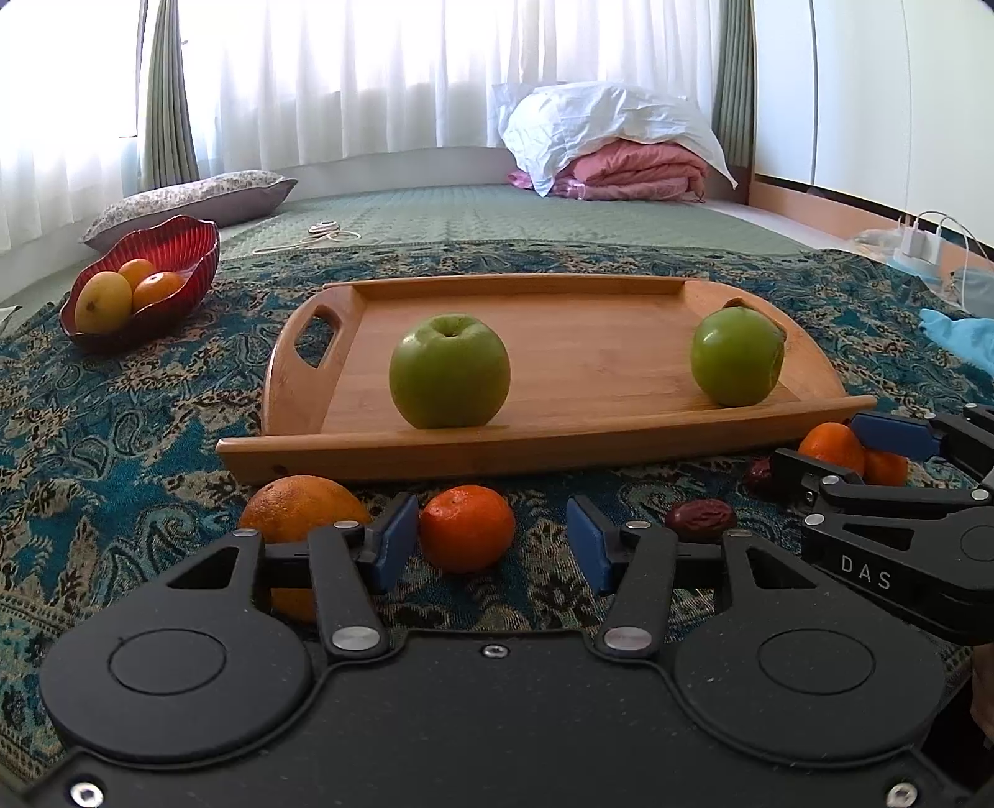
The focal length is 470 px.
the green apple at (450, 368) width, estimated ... 2.2 inches
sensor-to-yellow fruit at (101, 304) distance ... 12.7 inches
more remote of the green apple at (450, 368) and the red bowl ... the red bowl
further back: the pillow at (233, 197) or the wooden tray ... the pillow
